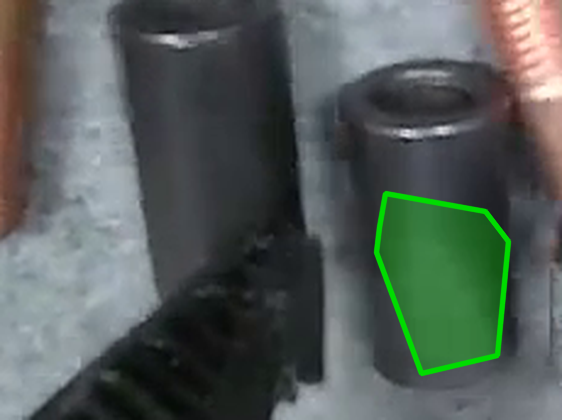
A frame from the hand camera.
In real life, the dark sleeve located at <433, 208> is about 37 mm long.
